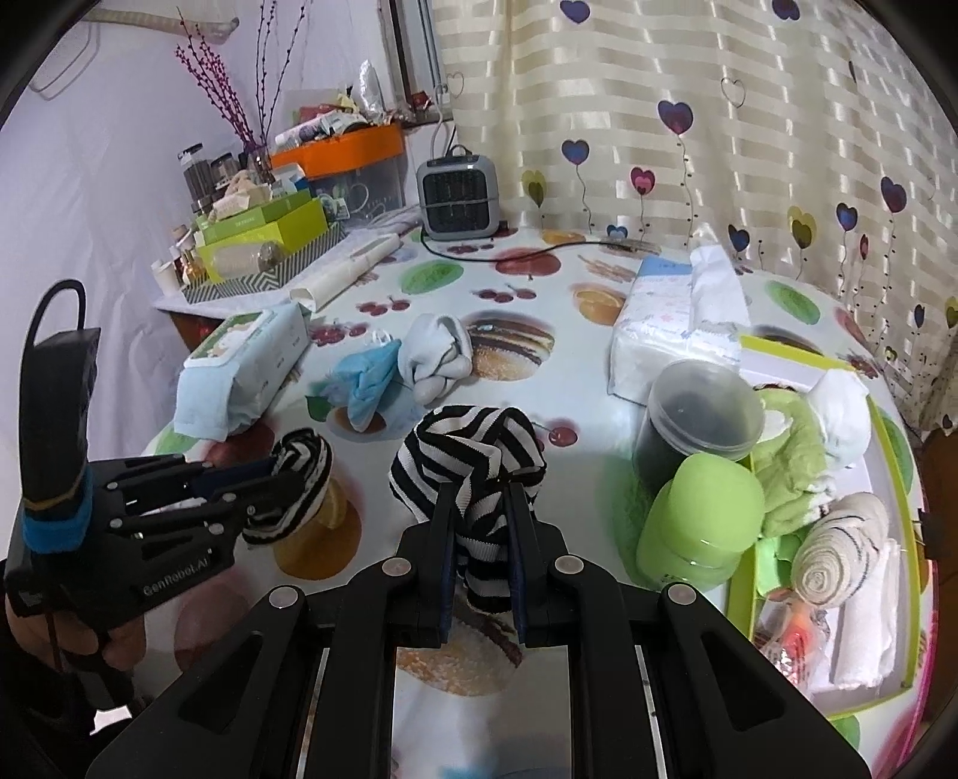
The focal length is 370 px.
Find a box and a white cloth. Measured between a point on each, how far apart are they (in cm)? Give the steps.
Box: at (261, 214), depth: about 51.0 cm
White cloth: at (434, 358), depth: about 25.6 cm
Offset across the image: about 46.2 cm
Depth offset = 51.0 - 25.6 = 25.4 cm
Straight-line distance = sqrt(offset across the image^2 + depth offset^2) = sqrt(46.2^2 + 25.4^2) = 52.7 cm
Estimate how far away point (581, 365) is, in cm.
29.2
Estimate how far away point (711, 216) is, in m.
0.49
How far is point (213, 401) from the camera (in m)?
0.25
